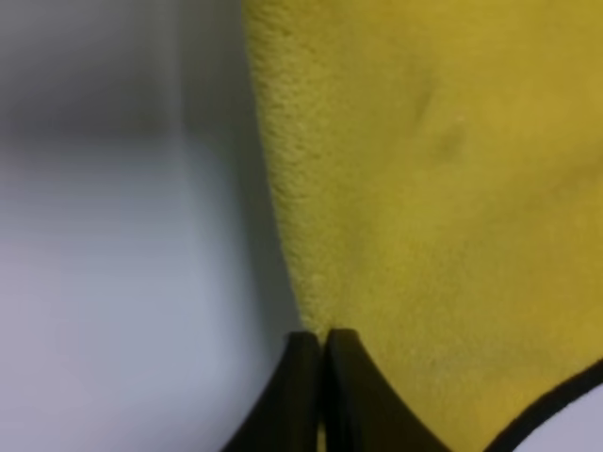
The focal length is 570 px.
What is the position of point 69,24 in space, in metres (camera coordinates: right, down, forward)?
(-0.072, -0.062, 0.178)

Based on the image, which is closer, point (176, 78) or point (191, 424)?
point (176, 78)

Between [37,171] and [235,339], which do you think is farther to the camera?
[235,339]

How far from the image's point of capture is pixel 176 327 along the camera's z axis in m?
0.202

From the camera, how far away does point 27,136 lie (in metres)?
0.181

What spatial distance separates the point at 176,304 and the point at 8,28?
102mm

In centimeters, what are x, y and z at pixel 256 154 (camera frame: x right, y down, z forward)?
(-1.6, -2.4, 19.2)

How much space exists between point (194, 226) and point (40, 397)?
78 mm

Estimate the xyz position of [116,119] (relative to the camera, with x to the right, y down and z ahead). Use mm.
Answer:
(-60, -34, 184)

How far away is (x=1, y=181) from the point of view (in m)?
0.184

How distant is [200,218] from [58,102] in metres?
0.057

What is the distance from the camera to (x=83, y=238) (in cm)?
19.0

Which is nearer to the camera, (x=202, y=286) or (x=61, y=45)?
(x=61, y=45)

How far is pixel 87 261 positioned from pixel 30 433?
0.207ft

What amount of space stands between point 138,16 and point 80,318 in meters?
0.100

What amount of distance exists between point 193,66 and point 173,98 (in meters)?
0.012

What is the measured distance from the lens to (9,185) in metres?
0.184

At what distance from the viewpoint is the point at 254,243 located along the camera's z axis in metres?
0.198

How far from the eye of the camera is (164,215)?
193 mm

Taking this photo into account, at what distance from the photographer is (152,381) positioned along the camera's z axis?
202mm

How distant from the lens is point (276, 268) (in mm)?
201
